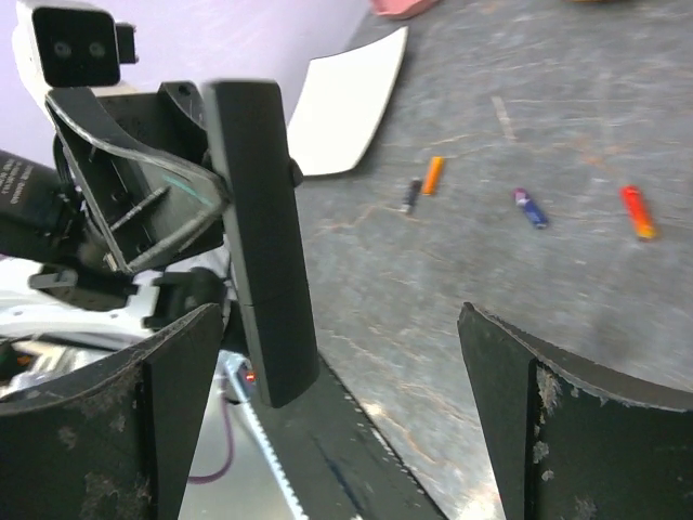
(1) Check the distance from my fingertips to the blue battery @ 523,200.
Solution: Approximately 27.2 cm
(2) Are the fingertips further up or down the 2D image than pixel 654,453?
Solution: Up
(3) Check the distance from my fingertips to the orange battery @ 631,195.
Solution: Approximately 26.9 cm
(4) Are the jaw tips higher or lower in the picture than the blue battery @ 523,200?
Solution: Lower
